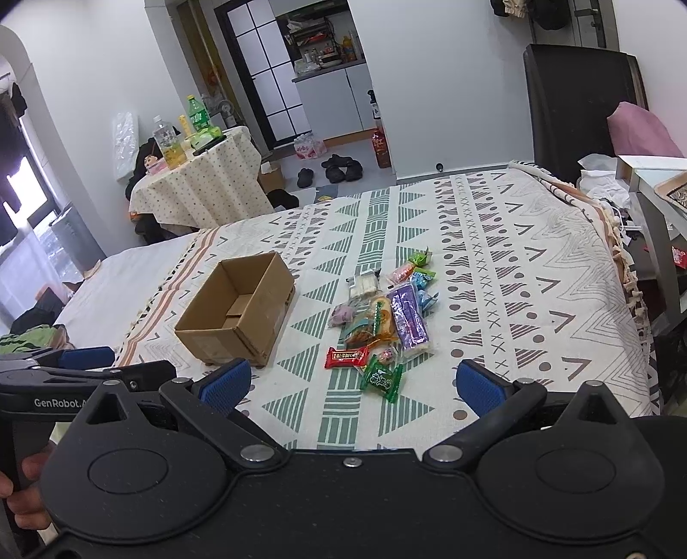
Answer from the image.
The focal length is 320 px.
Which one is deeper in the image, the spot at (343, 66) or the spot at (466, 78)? The spot at (343, 66), it's more distant.
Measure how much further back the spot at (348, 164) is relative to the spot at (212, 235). The spot at (348, 164) is 1.11 m farther back.
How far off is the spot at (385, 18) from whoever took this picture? 1.19 m from the camera.
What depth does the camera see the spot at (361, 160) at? Roughly 2.37 m from the viewpoint.
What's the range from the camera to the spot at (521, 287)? Looks like 0.47 m.
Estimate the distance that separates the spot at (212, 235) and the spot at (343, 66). 2.24 m or so.
